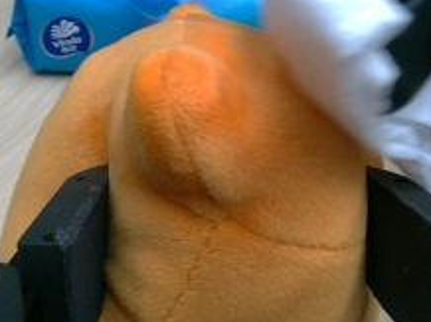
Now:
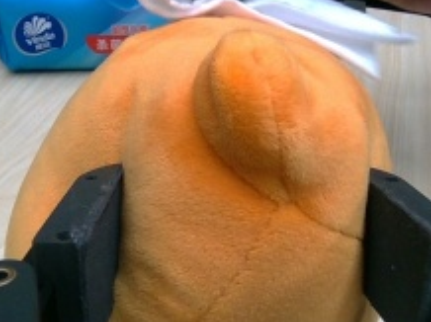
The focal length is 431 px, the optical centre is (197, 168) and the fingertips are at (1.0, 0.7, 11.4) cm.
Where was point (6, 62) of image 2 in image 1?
[31, 63]
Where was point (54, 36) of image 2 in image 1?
[80, 40]
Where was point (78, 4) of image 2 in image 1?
[106, 11]
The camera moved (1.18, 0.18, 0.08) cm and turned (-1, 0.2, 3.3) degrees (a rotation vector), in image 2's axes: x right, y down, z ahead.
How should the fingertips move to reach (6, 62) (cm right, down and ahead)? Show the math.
Match in image 1: (31, 63)
Lens distortion: small
Without the rotation = (31, 63) rotated by (1, -0.2, -3.3) degrees = (23, 65)
Shift in x = 23 - 6 = 17 px
Pixels from centre = 23 - 197 = -174 px
Depth = (focal length * move right - pixels from centre * move ahead) / shift = (431 * 1.18 - (-174) * 0.08) / 17 = (508.58 - (-13.92)) / 17 = 522.5 / 17 = 30.7 cm
Right of the camera = (x - centre x) * depth / focal length = (6 - 197) * 30.7 / 431 = -13.6 cm
Down from the camera = (y - centre y) * depth / focal length = (62 - 168) * 30.7 / 431 = -7.6 cm
From the fingertips = (right, down, depth) - fingertips = (-13.6, -7.6, 30.7) - (1.0, 0.7, 11.4) = (-14.6, -8.3, 19.3) cm
Between the fingers? no
